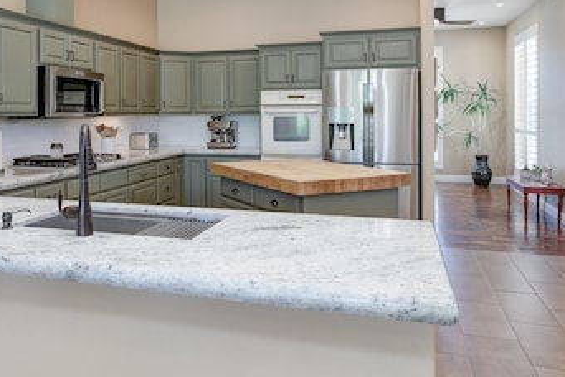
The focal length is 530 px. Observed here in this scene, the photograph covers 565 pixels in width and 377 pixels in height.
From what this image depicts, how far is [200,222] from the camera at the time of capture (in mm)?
2017

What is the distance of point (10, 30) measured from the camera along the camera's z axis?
3.42 m

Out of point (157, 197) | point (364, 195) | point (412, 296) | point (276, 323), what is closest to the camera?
point (412, 296)

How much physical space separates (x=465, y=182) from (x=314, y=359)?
30.6ft

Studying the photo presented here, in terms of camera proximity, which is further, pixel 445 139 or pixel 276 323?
pixel 445 139

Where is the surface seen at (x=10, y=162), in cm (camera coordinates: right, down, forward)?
(-217, -20, 398)

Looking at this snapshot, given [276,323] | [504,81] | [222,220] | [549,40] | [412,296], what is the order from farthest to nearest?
[504,81], [549,40], [222,220], [276,323], [412,296]

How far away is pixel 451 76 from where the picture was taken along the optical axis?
10.1 metres

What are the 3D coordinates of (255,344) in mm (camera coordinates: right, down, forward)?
(-82, 420, 1504)

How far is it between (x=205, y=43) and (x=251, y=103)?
101 cm

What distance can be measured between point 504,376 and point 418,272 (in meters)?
1.91

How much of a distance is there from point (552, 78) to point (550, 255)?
9.32 ft

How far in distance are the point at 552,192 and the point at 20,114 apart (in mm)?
5689

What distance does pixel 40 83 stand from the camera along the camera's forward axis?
12.4 feet

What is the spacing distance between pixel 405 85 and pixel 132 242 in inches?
168

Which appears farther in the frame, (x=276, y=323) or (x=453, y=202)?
(x=453, y=202)

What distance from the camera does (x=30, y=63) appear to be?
3.64 metres

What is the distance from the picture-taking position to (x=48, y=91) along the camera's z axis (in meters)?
3.78

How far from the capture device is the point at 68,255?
4.69ft

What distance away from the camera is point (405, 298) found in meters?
1.24

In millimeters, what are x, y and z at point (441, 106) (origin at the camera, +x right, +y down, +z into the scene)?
(2835, -1524, 10130)

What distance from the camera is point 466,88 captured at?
33.1 feet

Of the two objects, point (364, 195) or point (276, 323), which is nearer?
point (276, 323)
